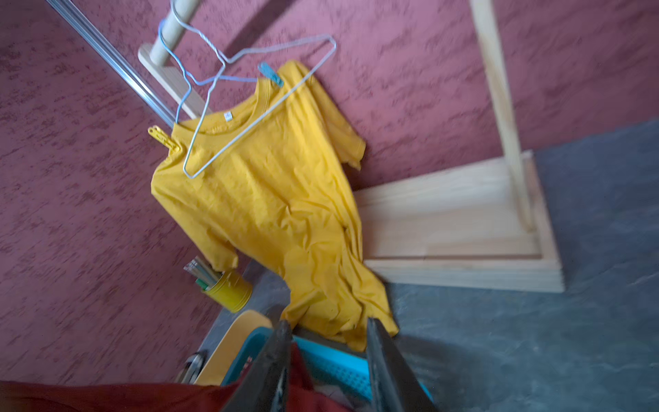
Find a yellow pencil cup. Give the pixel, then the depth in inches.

<230, 288>, 26.8 in

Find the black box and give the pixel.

I can't answer that: there isn't a black box in the photo.

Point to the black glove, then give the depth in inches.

I don't see a black glove.

